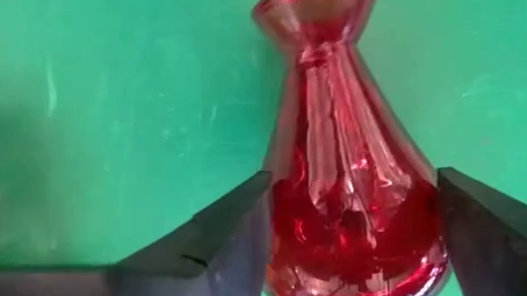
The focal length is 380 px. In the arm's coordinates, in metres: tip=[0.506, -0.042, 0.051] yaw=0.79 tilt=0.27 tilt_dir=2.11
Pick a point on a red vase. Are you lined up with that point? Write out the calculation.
Red vase: at (358, 267)
Going straight down, the gripper lands at: (346, 189)
Gap right in the picture: about -0.001 m
Gap up in the picture: about -0.015 m
Picture right, in the arm's axes = (cos(yaw), sin(yaw)) = (cos(0.79), sin(0.79)) = (0.704, 0.710)
Picture up, in the arm's axes = (-sin(yaw), cos(yaw)) = (-0.710, 0.704)
Move = gap right * picture right + gap up * picture up = -0.001 * (0.704, 0.710) + (-0.015) * (-0.710, 0.704) = (0.010, -0.011) m
Target = tip + move = (0.506, -0.042) + (0.010, -0.011) = (0.516, -0.053) m
Distance to move = sqrt(0.010^2 + (-0.011)^2) = 0.015 m
Lined up (within 0.02 m)? 0.015 < 0.02, so yes
